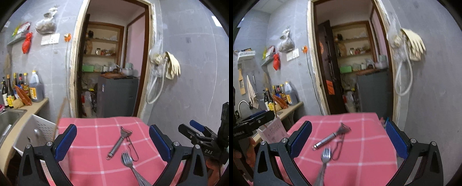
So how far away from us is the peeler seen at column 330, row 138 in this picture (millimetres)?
305 millimeters from the camera.

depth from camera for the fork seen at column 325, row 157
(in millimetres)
About 228 millimeters from the camera.

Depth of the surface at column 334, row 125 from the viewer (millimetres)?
It's roughly 381 millimeters from the lens.

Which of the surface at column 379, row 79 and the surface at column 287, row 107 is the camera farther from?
My answer is the surface at column 379, row 79.

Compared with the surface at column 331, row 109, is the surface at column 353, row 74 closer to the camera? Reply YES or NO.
NO

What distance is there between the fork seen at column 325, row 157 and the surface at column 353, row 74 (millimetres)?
Estimated: 1889 millimeters.

